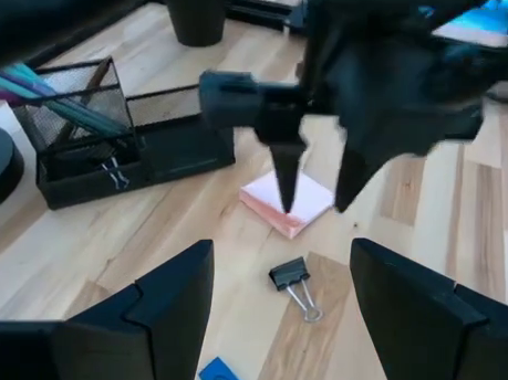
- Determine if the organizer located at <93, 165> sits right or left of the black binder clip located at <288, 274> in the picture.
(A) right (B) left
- B
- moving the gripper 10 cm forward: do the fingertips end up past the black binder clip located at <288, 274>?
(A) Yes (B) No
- B
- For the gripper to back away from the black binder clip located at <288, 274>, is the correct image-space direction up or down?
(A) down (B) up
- B
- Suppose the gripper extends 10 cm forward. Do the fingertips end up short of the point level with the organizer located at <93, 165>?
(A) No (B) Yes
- B
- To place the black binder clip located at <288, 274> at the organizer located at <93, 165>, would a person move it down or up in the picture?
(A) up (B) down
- A
